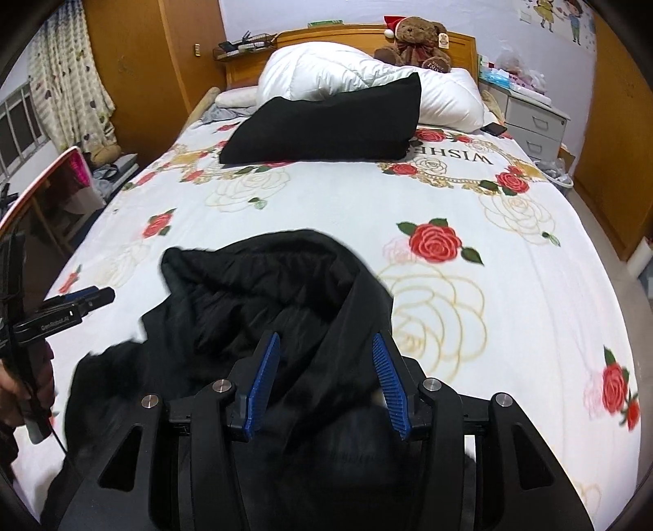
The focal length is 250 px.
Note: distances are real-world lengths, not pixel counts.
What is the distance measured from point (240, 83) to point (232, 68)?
13.1cm

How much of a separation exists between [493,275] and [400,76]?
0.71 meters

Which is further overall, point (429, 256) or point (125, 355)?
point (429, 256)

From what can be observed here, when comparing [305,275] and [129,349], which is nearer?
[305,275]

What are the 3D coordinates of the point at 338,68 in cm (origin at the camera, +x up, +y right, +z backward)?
(69.2, 4.6, -63.2)

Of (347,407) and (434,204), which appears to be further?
(434,204)

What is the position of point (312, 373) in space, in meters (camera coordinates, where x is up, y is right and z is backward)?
(-0.071, -0.009, -0.172)

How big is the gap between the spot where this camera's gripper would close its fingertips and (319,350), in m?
0.05

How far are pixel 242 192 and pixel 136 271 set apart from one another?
28.3 centimetres

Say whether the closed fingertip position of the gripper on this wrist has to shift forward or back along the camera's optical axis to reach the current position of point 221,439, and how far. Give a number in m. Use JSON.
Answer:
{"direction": "back", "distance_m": 0.077}

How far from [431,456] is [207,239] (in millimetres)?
460

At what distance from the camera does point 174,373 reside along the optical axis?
20.7cm

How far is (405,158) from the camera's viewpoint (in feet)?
1.81

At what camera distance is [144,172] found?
2.572ft

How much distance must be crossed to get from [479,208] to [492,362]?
0.31 metres

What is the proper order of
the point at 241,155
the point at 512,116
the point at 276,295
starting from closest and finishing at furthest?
the point at 276,295 → the point at 241,155 → the point at 512,116

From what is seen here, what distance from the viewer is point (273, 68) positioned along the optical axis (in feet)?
2.41

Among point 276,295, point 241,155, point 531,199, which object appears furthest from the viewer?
point 241,155

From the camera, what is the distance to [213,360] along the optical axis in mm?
217

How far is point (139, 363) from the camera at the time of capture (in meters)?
0.23

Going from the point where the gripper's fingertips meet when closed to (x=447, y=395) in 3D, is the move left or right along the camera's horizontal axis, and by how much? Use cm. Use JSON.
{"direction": "right", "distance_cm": 3.8}

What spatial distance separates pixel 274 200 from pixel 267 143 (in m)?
0.21

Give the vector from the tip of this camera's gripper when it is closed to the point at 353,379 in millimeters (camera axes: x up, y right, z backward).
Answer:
(-38, 19, -38)

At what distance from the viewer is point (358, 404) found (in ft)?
0.60

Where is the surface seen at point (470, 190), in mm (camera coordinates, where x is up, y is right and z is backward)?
(177, 307, -445)

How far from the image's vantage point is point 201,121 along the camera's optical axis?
3.265 feet

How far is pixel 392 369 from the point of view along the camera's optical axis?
0.284 feet
